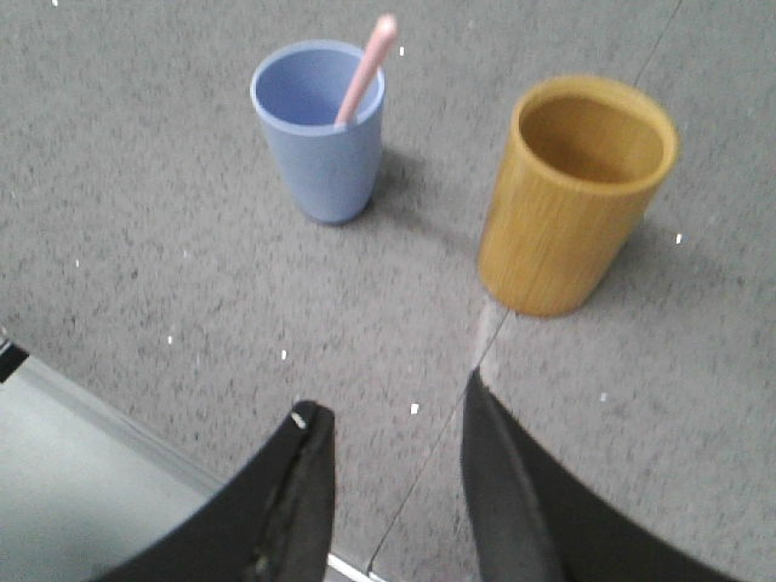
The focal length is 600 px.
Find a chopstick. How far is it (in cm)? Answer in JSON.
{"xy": [365, 72], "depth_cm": 27.7}
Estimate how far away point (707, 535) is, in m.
0.321
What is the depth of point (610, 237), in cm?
31.2
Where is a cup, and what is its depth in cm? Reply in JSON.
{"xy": [318, 135], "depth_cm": 33.3}
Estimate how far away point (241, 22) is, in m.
0.552
